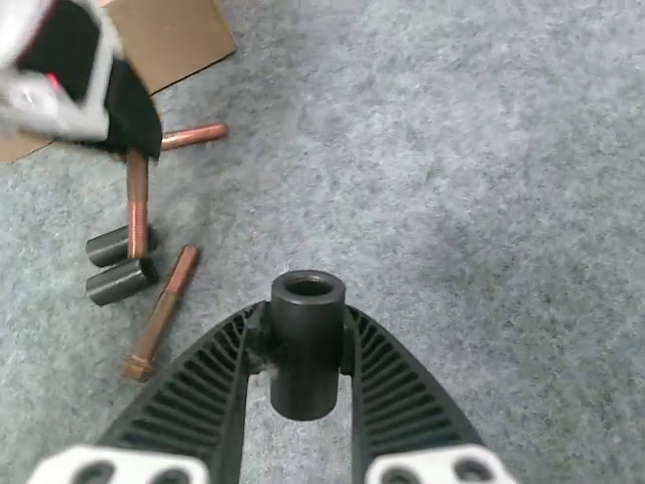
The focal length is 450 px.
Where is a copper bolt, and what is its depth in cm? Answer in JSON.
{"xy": [137, 363], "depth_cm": 22.9}
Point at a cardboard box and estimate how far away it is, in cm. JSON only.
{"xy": [173, 37], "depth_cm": 27.1}
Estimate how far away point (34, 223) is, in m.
0.292
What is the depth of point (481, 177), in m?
0.231
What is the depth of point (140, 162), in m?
0.214
